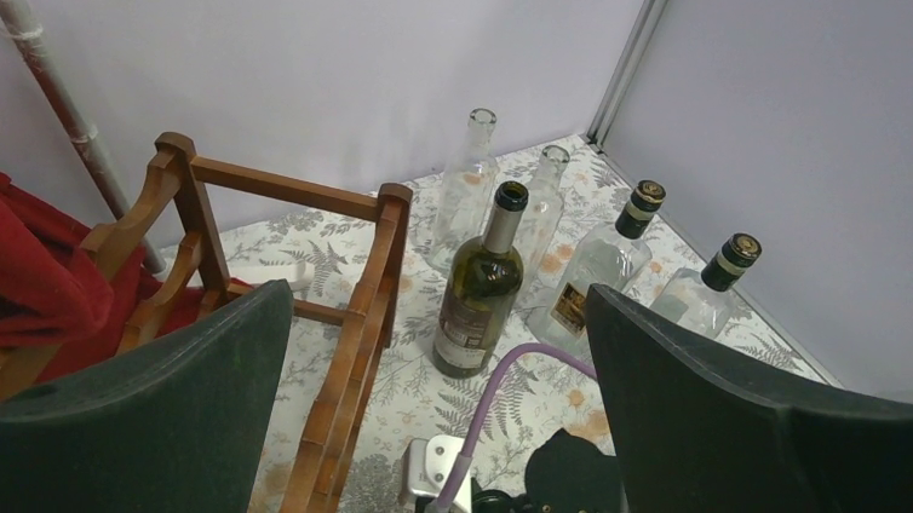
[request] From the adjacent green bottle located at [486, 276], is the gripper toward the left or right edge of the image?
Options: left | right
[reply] left
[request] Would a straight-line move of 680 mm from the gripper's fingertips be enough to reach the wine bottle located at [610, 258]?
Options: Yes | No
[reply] Yes
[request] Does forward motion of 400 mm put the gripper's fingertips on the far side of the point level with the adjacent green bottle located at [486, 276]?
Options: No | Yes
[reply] Yes
